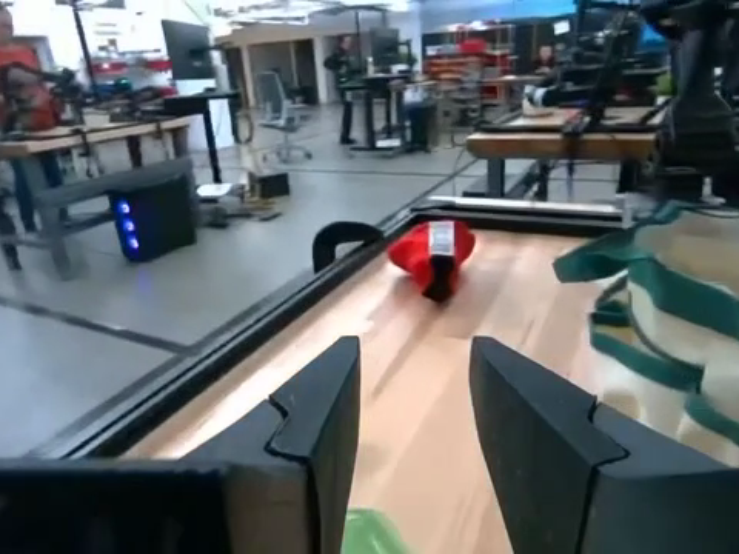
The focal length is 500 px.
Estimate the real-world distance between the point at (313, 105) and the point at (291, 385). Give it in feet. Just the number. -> 20
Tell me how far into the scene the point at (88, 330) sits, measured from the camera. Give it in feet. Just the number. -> 9
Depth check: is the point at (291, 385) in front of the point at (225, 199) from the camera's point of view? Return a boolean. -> true
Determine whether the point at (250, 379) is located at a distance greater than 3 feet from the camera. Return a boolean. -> false
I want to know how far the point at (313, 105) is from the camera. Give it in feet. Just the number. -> 19
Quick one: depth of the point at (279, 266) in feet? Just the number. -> 11
